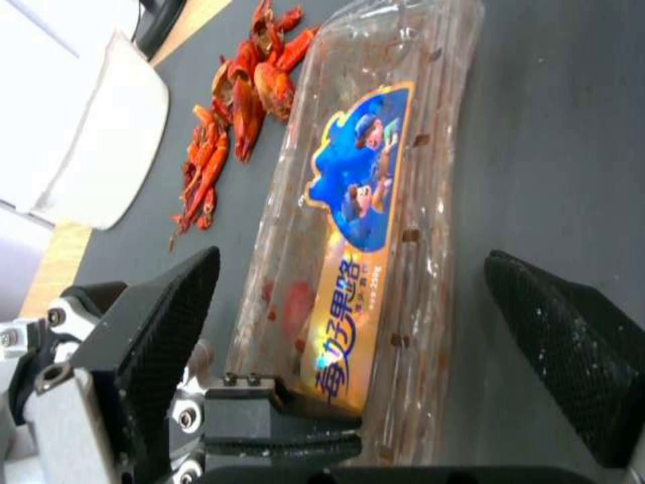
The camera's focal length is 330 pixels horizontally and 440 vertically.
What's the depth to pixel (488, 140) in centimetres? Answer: 16.1
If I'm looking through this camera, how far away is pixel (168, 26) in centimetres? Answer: 58.8
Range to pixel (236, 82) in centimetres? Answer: 28.1
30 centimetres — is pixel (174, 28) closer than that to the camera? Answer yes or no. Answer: no
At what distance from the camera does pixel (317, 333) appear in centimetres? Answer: 16.2
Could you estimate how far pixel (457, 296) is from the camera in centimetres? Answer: 14.7
